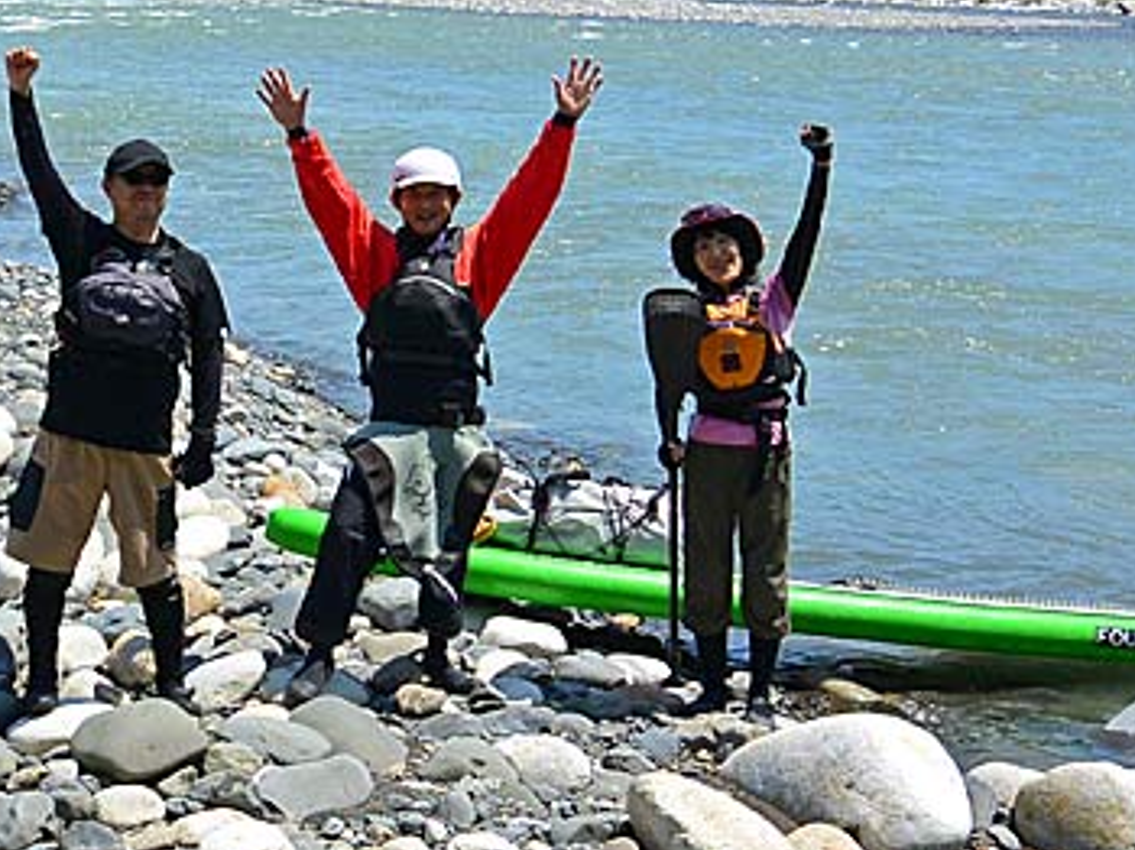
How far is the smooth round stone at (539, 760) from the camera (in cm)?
580.5
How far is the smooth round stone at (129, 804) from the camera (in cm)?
535.5
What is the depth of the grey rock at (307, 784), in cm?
550.8
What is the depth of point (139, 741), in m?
5.56
